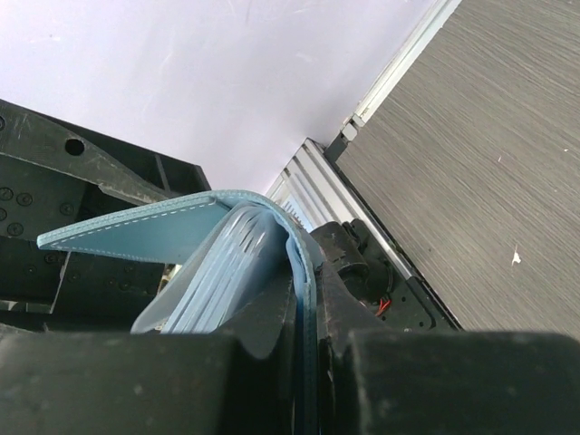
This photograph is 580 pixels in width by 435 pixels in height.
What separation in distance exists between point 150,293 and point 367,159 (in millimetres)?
460

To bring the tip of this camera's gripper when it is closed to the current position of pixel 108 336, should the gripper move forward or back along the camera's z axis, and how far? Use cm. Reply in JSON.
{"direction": "back", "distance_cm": 11.4}

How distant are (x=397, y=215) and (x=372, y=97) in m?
0.24

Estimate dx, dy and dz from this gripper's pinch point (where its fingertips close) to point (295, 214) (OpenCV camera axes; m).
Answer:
(0.006, -0.026, 0.561)

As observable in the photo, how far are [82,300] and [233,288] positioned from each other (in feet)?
0.43

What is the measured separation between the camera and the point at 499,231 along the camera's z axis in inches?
17.17

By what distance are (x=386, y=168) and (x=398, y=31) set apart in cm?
25.2

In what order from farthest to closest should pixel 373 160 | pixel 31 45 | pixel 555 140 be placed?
pixel 373 160, pixel 31 45, pixel 555 140

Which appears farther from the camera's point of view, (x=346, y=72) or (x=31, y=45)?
(x=346, y=72)

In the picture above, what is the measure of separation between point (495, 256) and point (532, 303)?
0.06m

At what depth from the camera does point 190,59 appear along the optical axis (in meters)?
0.56

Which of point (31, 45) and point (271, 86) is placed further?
point (271, 86)

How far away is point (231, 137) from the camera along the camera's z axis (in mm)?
680

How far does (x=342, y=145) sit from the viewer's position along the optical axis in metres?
0.69

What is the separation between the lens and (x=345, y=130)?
693mm

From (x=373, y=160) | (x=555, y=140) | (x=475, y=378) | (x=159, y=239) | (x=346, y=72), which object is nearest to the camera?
(x=475, y=378)

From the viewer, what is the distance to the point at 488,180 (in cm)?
45.9

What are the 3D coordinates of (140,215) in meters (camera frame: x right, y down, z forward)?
(-0.049, -0.001, 0.132)

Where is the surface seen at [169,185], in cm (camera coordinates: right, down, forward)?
(-6.3, -1.7, 21.0)

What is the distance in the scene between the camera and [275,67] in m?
0.62

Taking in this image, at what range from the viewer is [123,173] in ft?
0.56

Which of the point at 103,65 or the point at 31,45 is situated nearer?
the point at 31,45

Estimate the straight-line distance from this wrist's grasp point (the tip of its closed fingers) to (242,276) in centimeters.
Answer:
4.2

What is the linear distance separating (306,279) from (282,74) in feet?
1.89

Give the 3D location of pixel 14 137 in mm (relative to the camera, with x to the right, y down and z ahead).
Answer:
(-119, -35, 176)

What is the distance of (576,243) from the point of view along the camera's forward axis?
375mm

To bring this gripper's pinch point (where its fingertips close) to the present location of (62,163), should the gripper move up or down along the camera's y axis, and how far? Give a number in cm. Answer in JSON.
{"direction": "up", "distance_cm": 4.3}
